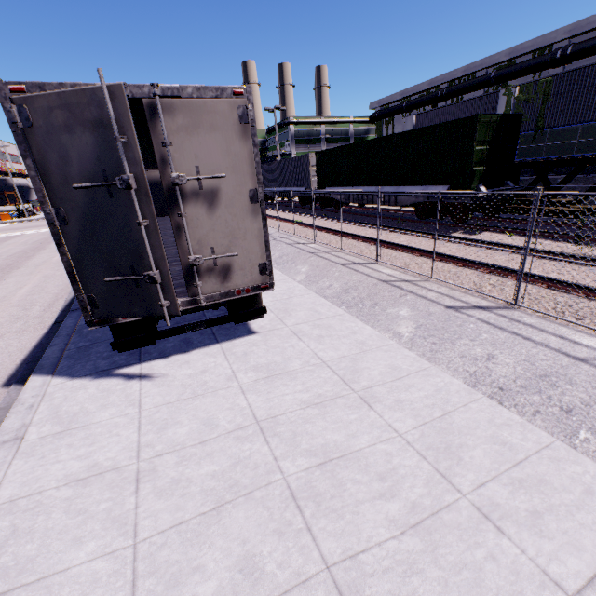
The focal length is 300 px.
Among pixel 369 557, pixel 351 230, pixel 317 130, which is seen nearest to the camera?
pixel 369 557

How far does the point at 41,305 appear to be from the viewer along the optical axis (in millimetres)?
8516

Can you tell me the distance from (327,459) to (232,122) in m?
4.22

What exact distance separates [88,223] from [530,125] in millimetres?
23127

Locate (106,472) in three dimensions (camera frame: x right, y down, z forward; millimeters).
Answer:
(-1896, 1730, 2953)

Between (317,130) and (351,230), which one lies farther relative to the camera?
(317,130)

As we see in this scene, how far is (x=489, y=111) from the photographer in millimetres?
19234

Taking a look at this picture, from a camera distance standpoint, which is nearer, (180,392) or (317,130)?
(180,392)

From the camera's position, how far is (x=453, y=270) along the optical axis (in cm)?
766

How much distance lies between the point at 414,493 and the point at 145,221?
3.85 meters

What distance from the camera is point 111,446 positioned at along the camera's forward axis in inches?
128

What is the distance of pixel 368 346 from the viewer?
4.69m

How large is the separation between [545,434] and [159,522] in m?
3.66

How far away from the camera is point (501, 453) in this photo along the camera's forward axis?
2.79 m

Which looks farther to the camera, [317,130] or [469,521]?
[317,130]

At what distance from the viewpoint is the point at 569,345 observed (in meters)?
4.54

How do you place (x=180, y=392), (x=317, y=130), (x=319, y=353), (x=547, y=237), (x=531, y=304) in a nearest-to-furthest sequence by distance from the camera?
(x=180, y=392) → (x=319, y=353) → (x=531, y=304) → (x=547, y=237) → (x=317, y=130)

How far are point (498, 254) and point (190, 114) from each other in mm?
8706

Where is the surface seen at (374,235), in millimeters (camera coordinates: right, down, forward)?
(3261, -2668, 12648)

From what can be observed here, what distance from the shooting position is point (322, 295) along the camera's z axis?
26.5 feet

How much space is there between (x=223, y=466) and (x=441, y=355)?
3.58 metres

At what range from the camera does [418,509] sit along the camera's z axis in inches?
94.3

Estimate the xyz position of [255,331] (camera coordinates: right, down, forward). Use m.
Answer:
(-0.78, 0.62, 5.45)
